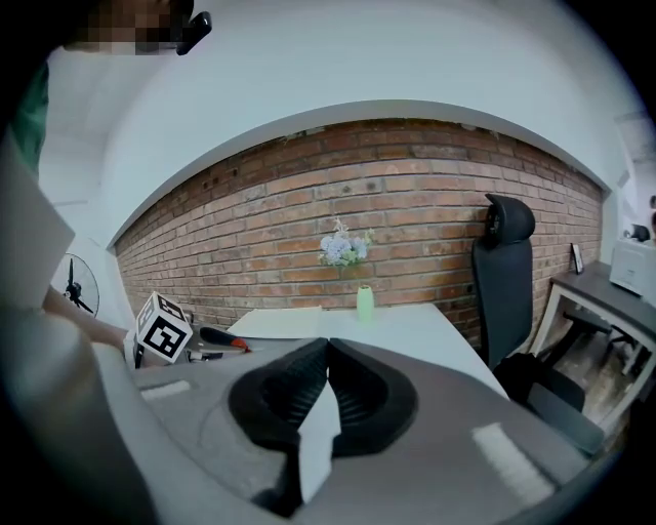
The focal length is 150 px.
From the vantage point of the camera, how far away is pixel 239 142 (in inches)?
16.48

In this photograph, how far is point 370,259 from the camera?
54.6 centimetres

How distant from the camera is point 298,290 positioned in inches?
24.25

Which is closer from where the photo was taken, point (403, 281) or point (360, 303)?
point (360, 303)

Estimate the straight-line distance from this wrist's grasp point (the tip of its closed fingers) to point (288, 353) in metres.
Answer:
0.031

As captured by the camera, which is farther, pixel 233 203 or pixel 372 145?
pixel 233 203

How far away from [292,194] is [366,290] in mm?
429

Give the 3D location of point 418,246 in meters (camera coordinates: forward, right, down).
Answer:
(0.508, 0.320, -0.050)

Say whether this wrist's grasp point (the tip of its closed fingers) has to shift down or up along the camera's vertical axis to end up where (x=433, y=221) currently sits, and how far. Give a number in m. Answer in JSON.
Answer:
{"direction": "up", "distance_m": 0.190}

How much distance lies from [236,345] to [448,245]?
0.708 meters

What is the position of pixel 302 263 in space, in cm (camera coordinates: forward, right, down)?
(58.8, -10.2, 0.9)

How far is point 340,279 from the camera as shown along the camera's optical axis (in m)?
0.578

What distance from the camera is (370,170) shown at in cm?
48.0

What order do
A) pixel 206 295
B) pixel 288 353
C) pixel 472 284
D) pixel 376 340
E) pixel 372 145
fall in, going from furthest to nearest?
pixel 206 295, pixel 472 284, pixel 372 145, pixel 376 340, pixel 288 353

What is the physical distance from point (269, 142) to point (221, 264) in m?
0.583

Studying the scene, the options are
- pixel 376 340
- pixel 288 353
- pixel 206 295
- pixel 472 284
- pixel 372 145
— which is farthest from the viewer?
pixel 206 295

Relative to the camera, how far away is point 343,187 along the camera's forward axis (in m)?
0.507

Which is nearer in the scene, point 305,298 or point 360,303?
point 360,303

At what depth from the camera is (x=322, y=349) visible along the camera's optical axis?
0.311 feet

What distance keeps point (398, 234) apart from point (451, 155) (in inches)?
14.77

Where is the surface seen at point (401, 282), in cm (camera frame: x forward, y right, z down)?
(54.4, 26.9, 8.2)

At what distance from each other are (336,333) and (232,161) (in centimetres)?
81.0

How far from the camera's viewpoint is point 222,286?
26.90 inches

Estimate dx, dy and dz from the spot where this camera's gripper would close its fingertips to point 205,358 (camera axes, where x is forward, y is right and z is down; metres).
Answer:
(0.090, -0.207, 0.116)

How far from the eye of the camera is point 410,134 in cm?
42.5

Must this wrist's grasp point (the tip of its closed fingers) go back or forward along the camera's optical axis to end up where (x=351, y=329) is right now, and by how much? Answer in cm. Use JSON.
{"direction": "forward", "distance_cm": 37.1}

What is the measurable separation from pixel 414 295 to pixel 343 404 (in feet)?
1.859
